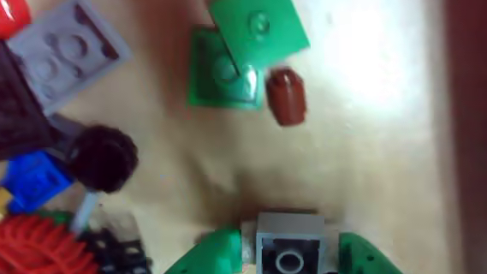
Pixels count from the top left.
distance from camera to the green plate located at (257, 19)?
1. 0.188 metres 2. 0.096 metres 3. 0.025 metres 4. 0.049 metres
2
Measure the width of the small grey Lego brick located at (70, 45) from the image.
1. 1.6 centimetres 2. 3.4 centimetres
2
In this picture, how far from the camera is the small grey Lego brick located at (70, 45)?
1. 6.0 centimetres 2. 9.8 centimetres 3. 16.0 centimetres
2
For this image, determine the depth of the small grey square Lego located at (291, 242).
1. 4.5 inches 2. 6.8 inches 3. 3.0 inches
1
